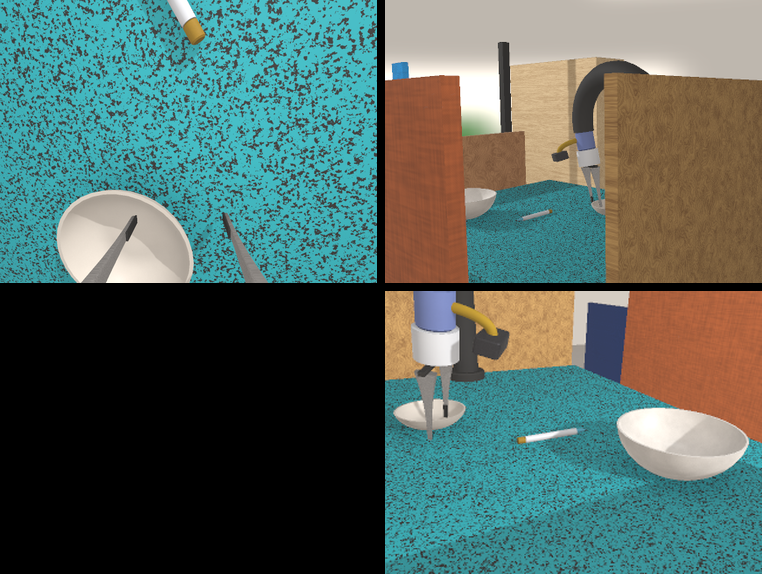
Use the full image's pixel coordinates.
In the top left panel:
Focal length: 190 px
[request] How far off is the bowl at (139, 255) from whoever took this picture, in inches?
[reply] 7.1 in.
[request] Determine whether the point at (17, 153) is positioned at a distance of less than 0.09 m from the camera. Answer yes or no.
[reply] No.
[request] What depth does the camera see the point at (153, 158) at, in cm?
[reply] 15.8 cm.
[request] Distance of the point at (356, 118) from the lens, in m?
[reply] 0.130 m.
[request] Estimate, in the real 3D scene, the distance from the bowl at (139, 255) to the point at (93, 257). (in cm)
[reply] 4.3 cm.
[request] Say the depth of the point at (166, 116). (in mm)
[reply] 147 mm.
